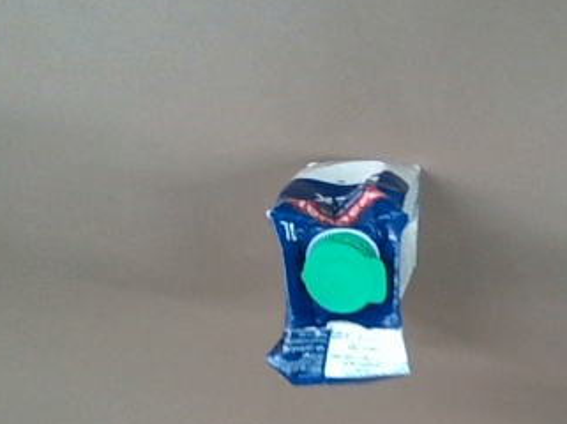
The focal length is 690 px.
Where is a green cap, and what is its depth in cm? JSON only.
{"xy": [343, 274], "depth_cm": 27.7}
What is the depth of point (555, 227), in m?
0.459
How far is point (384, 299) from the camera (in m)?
0.278
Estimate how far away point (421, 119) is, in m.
0.443
